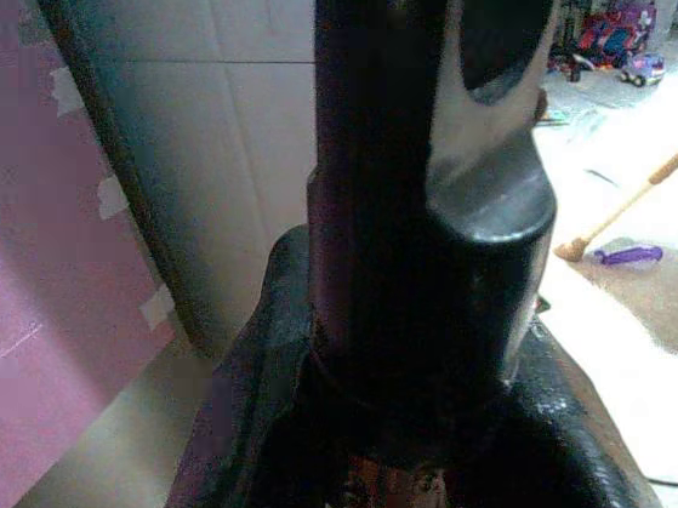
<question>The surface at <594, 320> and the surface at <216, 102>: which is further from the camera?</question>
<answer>the surface at <594, 320></answer>
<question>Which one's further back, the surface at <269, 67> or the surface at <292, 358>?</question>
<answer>the surface at <269, 67></answer>
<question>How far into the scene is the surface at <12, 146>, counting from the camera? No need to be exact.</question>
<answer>approx. 380 millimeters</answer>
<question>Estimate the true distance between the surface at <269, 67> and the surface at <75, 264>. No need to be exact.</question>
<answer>approx. 245 millimeters</answer>
